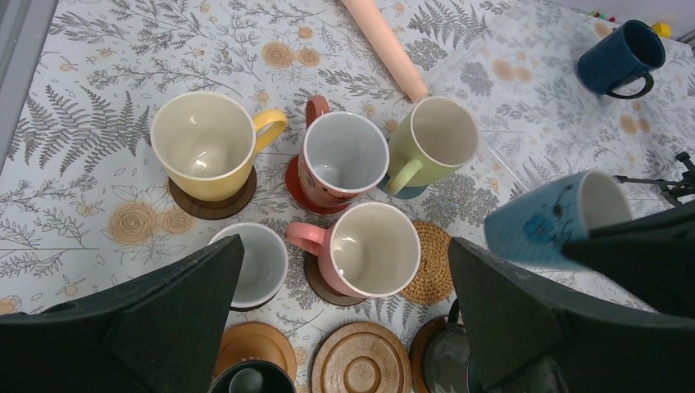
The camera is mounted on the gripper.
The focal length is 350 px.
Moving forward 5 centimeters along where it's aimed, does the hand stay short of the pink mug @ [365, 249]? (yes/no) Yes.
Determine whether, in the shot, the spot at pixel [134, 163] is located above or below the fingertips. Above.
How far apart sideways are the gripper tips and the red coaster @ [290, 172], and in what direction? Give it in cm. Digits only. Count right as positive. -6.6
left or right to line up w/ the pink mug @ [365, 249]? right
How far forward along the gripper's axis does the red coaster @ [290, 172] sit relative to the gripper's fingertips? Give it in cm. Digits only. 20.6
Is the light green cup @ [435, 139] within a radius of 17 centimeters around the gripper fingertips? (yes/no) No.
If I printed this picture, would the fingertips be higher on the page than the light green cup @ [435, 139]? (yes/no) No.
